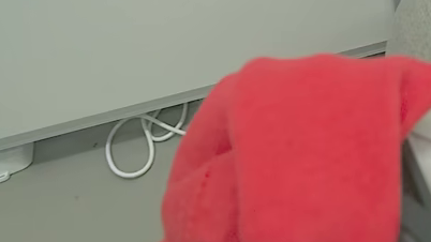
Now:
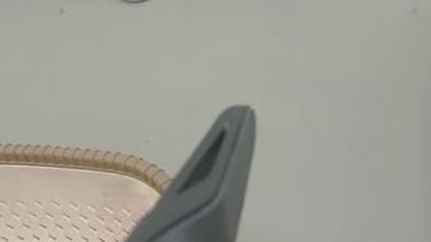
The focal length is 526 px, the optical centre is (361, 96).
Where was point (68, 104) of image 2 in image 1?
out of view
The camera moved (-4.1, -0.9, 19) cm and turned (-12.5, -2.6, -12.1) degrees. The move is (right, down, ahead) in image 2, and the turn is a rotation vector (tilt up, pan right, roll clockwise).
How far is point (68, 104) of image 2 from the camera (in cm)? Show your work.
In image 1: out of view, so can't triangulate
Estimated depth ≈ 53.9 cm
